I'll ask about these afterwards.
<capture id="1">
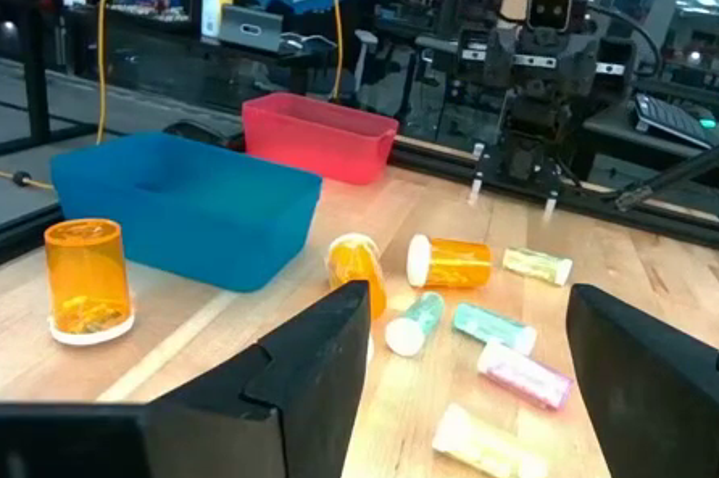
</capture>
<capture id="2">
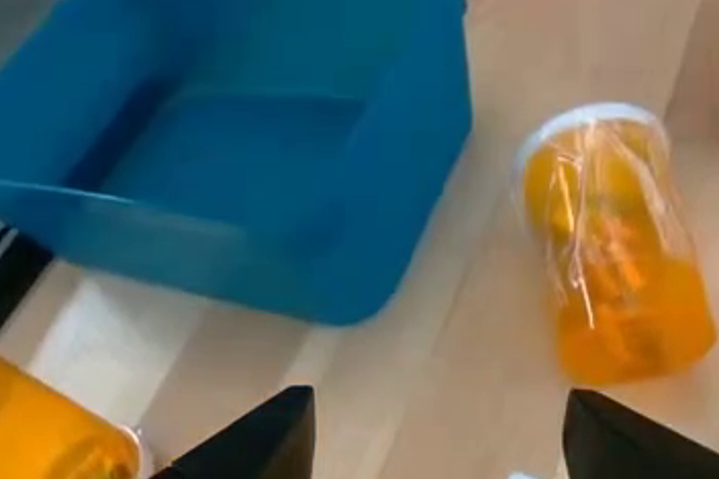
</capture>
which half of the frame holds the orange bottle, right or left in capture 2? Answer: right
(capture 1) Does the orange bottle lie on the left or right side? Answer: left
